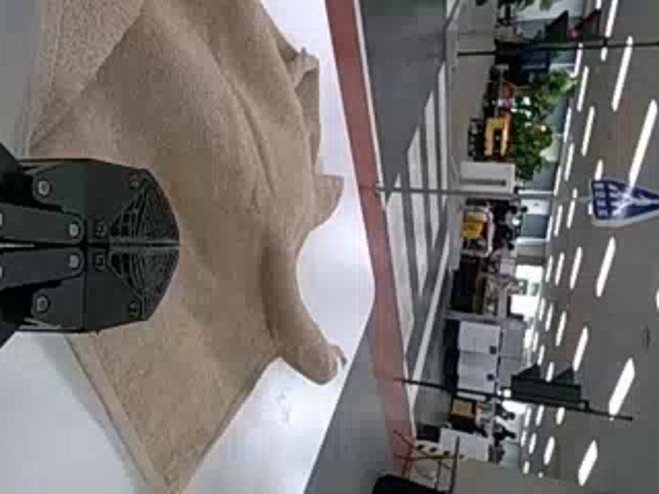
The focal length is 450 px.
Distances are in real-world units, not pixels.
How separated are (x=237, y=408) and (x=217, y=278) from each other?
138mm

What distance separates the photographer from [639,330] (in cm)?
547.5

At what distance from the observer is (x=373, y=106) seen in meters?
3.411

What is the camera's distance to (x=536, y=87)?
12.126 metres

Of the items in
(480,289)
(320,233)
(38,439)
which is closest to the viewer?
(38,439)

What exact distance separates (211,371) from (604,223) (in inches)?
121.84

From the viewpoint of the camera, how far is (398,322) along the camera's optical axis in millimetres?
4965

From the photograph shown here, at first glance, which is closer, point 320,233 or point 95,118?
point 95,118

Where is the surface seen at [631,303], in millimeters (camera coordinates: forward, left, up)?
(5844, -3972, -746)

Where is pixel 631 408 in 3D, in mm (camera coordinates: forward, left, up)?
(5520, -3753, -2014)

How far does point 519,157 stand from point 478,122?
1.741 metres

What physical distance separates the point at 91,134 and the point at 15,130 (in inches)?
1.52

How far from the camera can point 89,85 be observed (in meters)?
0.255

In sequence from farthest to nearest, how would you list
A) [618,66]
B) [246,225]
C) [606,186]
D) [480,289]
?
1. [480,289]
2. [618,66]
3. [606,186]
4. [246,225]

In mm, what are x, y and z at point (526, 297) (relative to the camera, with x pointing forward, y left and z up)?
(10738, -4733, -1215)

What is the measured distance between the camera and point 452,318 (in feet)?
29.702

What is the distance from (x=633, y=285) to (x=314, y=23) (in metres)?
6.748

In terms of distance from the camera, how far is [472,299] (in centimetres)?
957.4

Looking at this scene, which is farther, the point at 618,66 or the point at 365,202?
the point at 618,66

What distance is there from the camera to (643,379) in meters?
5.201

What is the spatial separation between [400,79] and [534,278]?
327.48 inches

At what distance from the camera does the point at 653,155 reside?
5.577 meters

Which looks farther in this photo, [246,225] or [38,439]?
[246,225]
